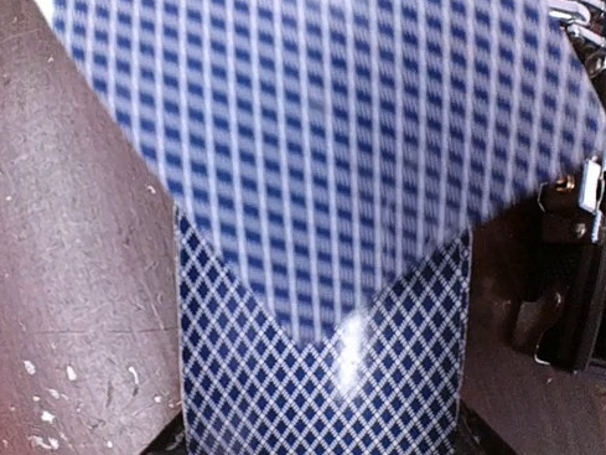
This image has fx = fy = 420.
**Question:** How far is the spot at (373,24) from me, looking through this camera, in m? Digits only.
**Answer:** 0.05

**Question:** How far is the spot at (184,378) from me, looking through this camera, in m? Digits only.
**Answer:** 0.08

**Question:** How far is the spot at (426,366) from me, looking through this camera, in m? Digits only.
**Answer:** 0.08

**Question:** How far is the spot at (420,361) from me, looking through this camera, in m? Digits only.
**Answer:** 0.08

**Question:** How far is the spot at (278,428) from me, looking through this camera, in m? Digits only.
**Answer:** 0.08

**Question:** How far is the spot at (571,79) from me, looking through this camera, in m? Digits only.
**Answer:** 0.05

